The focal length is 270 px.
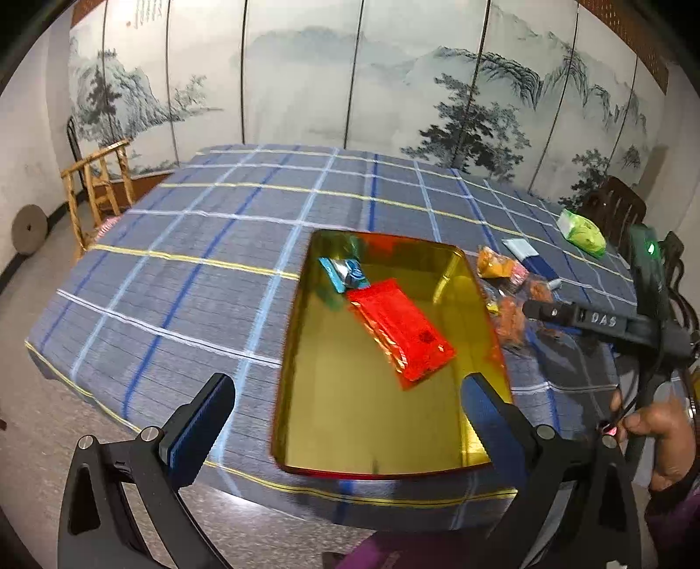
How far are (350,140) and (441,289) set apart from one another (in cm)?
103.7

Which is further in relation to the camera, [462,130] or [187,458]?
[462,130]

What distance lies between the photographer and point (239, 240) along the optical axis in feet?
1.117

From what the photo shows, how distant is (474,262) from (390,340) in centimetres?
21.2

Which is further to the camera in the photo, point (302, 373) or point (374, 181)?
point (374, 181)

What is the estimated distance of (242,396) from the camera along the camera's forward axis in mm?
205

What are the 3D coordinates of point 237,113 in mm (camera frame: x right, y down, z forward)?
(-523, -870, 977)

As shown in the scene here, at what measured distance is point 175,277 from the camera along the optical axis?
0.932 feet

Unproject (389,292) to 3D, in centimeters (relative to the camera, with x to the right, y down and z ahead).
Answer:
(4.4, -0.5, 28.4)

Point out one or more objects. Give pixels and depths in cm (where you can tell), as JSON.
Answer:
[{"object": "folding screen", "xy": [350, 79], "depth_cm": 85.1}, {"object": "large table", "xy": [210, 245], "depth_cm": 32.9}, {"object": "bamboo chair", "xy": [98, 184]}]

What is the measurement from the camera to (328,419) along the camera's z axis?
7.95 inches

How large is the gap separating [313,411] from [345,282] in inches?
5.36

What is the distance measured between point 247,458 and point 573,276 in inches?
22.99

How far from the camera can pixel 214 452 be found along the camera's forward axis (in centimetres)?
16.9

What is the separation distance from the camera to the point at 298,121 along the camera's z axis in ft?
3.313

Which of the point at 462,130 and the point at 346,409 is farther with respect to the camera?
the point at 462,130

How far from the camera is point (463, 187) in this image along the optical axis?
0.565 m

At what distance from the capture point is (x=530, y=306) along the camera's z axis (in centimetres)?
21.1
